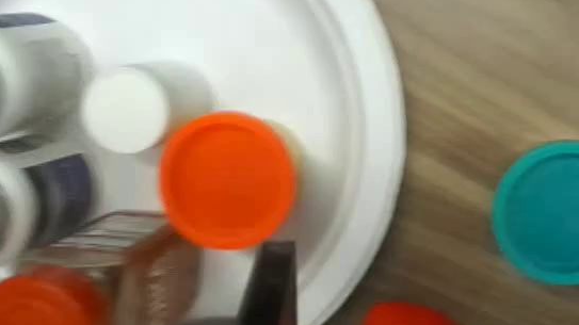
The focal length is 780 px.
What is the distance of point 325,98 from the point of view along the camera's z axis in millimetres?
327

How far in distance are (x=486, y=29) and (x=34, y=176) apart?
18.6 centimetres

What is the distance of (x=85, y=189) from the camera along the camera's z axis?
1.121ft

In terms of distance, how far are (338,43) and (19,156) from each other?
0.426 feet

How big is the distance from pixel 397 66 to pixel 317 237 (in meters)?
0.079

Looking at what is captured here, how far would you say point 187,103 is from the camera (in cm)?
30.4

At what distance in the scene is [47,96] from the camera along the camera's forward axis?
0.312 metres

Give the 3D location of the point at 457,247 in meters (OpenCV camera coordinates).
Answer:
(0.072, 0.036, 0.327)

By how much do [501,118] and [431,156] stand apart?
33mm

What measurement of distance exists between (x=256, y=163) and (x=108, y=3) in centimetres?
10.9

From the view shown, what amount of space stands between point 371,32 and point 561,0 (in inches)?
3.06

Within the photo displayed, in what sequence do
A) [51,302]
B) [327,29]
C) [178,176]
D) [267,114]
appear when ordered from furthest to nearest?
[267,114] → [327,29] → [178,176] → [51,302]

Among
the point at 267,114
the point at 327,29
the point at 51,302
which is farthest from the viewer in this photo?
the point at 267,114

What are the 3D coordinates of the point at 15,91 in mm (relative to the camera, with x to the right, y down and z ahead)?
(-97, -25, 289)

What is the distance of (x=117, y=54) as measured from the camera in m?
0.345

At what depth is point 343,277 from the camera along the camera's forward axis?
0.320m

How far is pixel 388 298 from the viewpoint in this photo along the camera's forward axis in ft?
1.105

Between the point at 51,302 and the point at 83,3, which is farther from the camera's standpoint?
the point at 83,3

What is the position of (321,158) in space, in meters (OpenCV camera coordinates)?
(0.014, -0.002, 0.332)

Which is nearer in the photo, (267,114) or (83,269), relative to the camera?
(83,269)

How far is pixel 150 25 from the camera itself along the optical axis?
339mm

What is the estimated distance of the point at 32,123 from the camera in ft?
1.032
